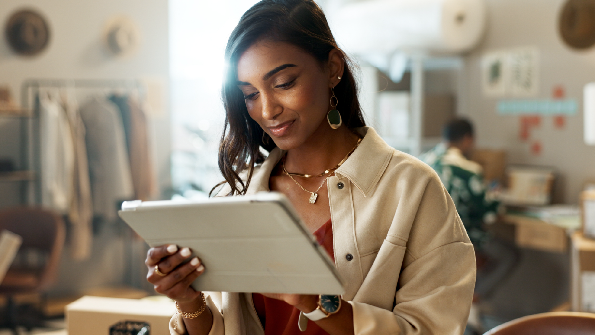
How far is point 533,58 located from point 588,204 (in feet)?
5.64

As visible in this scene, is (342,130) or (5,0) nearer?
(342,130)

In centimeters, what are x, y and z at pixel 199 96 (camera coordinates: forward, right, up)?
(547, -99, 72)

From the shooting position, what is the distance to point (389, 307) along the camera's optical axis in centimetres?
120

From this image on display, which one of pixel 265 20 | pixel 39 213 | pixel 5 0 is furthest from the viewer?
pixel 5 0

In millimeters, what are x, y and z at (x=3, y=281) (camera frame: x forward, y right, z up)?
(3684, -2007, -777)

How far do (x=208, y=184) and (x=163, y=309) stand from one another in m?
3.82

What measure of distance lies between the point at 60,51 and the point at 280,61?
4.32 metres

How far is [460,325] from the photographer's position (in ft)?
3.76

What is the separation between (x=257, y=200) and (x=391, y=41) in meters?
4.17

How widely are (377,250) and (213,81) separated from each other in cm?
444

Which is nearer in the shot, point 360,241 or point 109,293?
point 360,241

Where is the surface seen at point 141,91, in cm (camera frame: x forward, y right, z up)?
(507, -147, 71)

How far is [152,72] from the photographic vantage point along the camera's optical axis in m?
5.18

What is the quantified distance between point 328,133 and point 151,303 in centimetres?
82

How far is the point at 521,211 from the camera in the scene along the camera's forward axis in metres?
4.37

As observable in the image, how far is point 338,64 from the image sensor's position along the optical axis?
1323mm

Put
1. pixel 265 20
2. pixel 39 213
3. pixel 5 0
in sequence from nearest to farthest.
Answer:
pixel 265 20 → pixel 39 213 → pixel 5 0

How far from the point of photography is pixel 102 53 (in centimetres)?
501

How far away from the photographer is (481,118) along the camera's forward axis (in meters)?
4.98

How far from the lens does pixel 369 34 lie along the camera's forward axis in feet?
15.8

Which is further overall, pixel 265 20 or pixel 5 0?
pixel 5 0

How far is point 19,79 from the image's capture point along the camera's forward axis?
4727 millimetres
